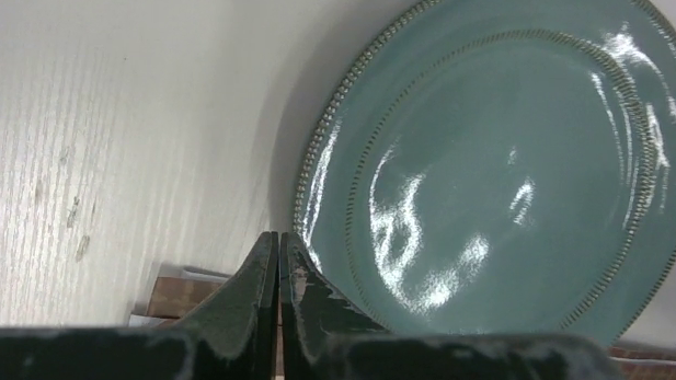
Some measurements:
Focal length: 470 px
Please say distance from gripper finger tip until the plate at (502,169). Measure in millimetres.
137
